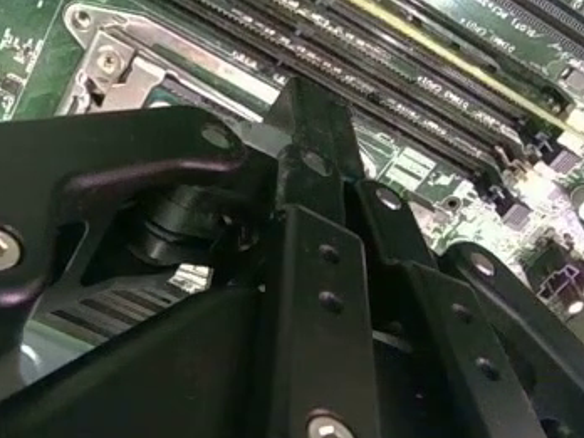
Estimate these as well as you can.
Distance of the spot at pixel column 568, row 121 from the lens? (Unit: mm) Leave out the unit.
180
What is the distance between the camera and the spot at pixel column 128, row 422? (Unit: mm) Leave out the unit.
67
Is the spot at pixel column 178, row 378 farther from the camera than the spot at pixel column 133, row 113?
nope
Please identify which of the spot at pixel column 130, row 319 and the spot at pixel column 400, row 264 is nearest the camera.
spot at pixel column 400, row 264
